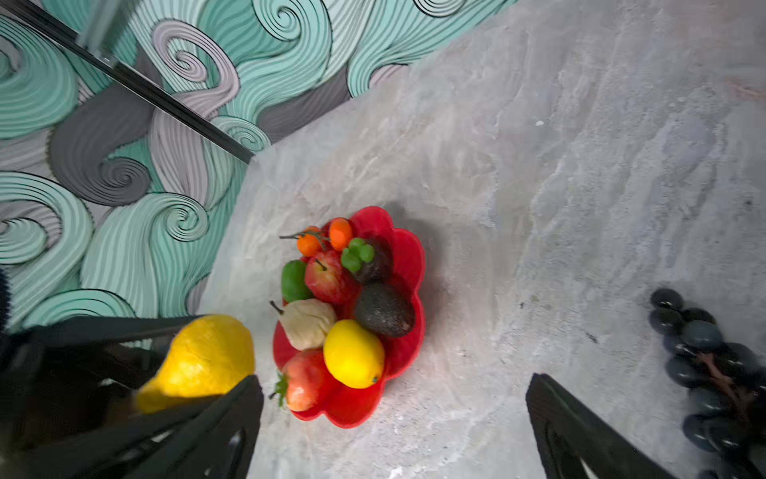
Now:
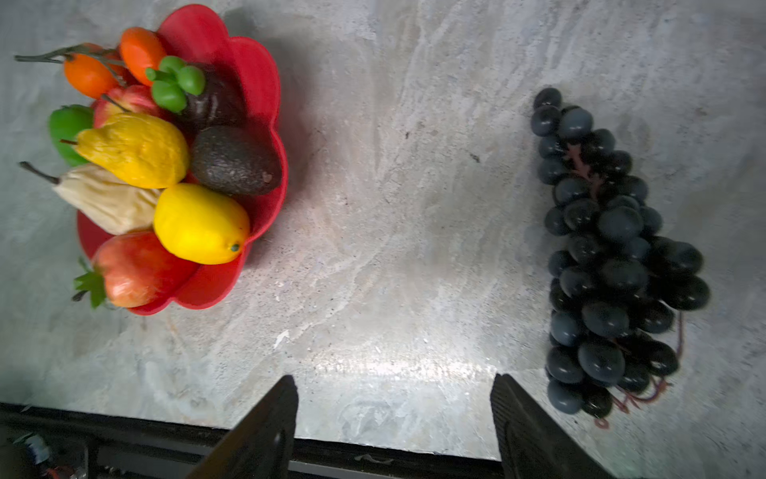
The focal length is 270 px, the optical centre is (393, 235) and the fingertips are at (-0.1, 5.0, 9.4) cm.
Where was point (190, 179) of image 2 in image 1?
[352, 318]
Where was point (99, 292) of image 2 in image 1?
[283, 395]
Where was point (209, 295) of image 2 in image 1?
[351, 417]
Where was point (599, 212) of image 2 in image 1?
[751, 438]
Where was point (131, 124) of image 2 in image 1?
[326, 279]
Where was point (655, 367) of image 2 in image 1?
out of view
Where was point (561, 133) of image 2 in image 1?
[686, 340]
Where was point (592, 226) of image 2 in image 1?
[743, 454]
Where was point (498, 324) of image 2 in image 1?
out of view
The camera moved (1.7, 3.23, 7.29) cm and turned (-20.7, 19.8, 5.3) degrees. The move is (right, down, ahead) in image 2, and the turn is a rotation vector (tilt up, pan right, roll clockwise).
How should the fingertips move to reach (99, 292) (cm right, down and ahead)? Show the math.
In image 1: (283, 395)
Lens distortion: small
Corrected for the turn = (283, 395) rotated by (20.7, -19.8, -5.3) degrees = (193, 314)
Disparity in x = 193 - 99 = 94 px
Pixels from centre = 193 - 393 = -200 px
Depth = (focal length · move right - pixels from centre · move ahead) / disparity = (270 · 1.7 - (-200) · 7.29) / 94 = (459 - (-1458)) / 94 = 1917 / 94 = 20.4 cm
Right of the camera ≈ -22.4 cm
Down from the camera ≈ 4.0 cm
Offset = (right, down, depth) - fingertips = (-22.4, 4.0, 20.4) - (-0.1, 5.0, 9.4) = (-22.3, -1.0, 11.0) cm
Between the fingers? no
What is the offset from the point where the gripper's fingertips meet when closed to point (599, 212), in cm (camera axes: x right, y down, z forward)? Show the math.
In image 1: (751, 438)
Lens distortion: small, but non-square pixels can throw off triangulation
Estimated depth ≈ 14.9 cm
Right of the camera = (x - centre x) · depth / focal length = (599 - 393) · 14.9 / 270 = 11.4 cm
Down from the camera = (y - centre y) · depth / focal length = (212 - 235) · 14.9 / 270 = -1.3 cm
Offset = (right, down, depth) - fingertips = (11.4, -1.3, 14.9) - (-0.1, 5.0, 9.4) = (11.5, -6.3, 5.5) cm
Between the fingers? no
